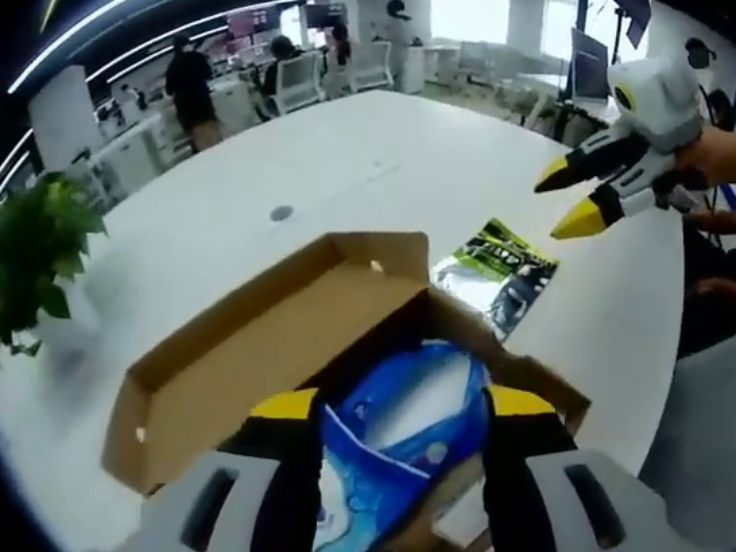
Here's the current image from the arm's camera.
> Which of pixel [630, 178] and pixel [290, 111] is the camera farther from?
1: pixel [630, 178] 2: pixel [290, 111]
2: pixel [290, 111]
> Estimate the extra distance from the camera to pixel [454, 30] compared with pixel [322, 61].
1: 0.52 m 2: 0.85 m 3: 1.41 m 4: 0.31 m
2: 0.85 m
> the camera and pixel [270, 72] less than 4 m apart?
1: No 2: Yes
2: Yes
> Give me the depth of pixel [186, 238].
1: 0.82 m 2: 0.44 m 3: 1.50 m
2: 0.44 m
> What's the depth of pixel [516, 97] in this frame?
1: 1.85 m 2: 1.05 m
1: 1.85 m
> Any idea how far pixel [270, 72] is from pixel [454, 30]?
1: 3.76 m 2: 9.87 m 3: 6.09 m 4: 2.32 m
1: 3.76 m
> What's the spatial distance between pixel [290, 111] and pixel [186, 238]?
1: 2.34 m 2: 0.59 m 3: 0.30 m 4: 1.18 m
1: 2.34 m
